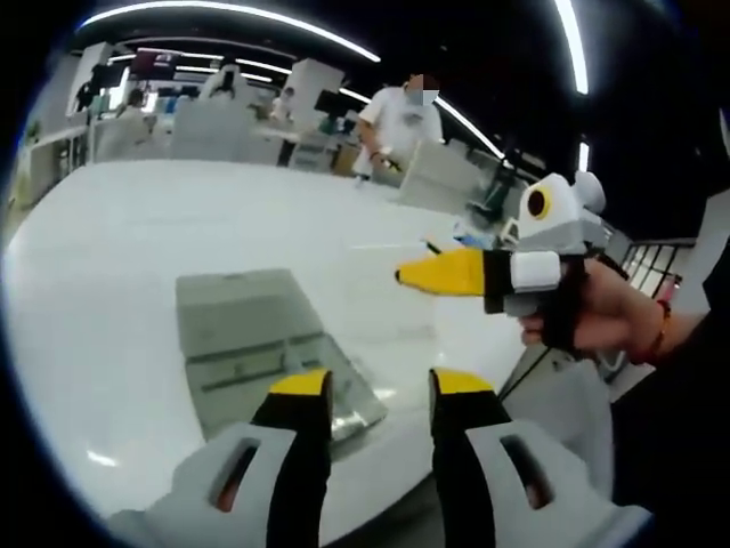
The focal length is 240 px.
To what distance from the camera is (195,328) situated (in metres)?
0.195

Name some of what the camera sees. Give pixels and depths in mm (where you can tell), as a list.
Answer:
- divider [388,303]
- person [398,113]: 1323 mm
- white counter [126,218]

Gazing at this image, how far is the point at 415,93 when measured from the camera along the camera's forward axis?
130.2cm

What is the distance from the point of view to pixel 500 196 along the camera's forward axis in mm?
1917

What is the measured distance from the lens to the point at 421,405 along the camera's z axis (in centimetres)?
26.2

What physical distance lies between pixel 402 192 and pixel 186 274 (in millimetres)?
1012

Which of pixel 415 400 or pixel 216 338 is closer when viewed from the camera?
pixel 216 338

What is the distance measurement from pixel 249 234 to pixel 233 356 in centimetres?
32.3

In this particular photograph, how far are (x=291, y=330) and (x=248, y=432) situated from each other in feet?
0.689

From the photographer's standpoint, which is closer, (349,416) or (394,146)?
(349,416)

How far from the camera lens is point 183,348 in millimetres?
164

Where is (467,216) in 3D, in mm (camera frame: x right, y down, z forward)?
(666, -354, 1646)

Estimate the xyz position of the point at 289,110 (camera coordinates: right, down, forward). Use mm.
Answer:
(-1366, -2455, 3095)

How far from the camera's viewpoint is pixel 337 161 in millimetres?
3798

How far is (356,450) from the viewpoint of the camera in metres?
0.189

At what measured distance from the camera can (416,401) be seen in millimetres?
267

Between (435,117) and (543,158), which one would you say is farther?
(543,158)

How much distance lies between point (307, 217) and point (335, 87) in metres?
4.736
